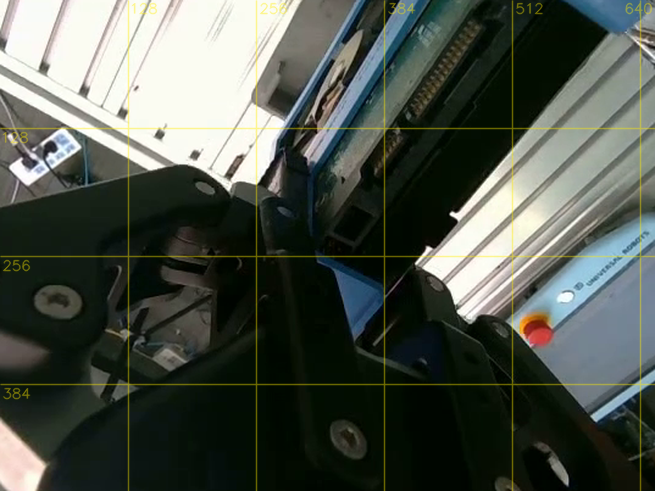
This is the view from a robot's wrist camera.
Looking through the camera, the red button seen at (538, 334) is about 21.8 inches away.
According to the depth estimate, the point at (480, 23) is 4.0 inches from the camera.
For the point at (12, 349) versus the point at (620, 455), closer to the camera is the point at (12, 349).
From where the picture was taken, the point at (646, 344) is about 23.8 inches away.
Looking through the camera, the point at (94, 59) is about 17.1 inches away.
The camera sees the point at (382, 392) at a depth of 3.3 inches.
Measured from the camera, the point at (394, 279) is 5.2 inches away.
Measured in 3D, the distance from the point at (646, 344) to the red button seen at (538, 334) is 6.3 inches.
